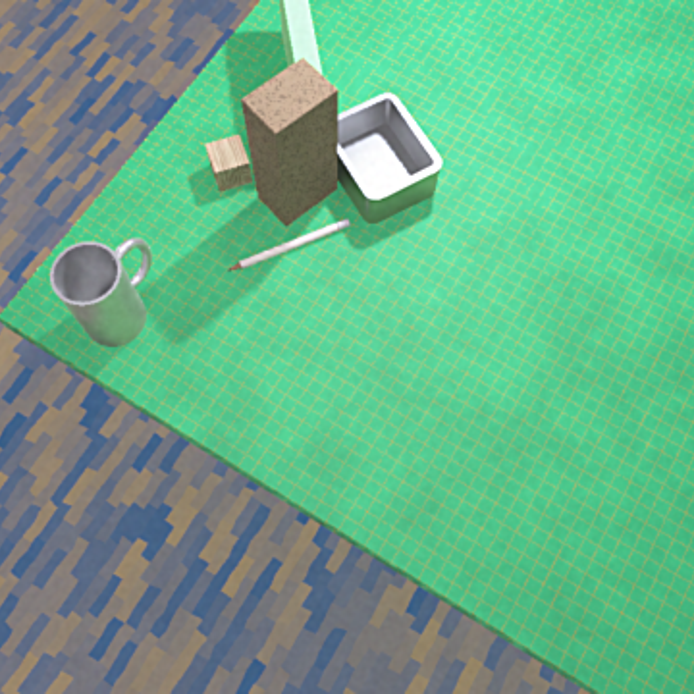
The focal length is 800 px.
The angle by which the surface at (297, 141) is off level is 90°.
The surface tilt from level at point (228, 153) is 0°.
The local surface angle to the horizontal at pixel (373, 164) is 0°.
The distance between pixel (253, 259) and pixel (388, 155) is 8 in.
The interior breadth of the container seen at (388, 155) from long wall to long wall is 3 in.
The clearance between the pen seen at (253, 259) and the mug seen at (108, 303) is 3 in.
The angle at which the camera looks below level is 69°.
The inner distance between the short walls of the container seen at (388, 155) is 4 in.
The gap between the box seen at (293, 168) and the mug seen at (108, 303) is 5 in.
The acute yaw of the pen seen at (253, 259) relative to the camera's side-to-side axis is 25°.
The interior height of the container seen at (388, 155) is 2 in.
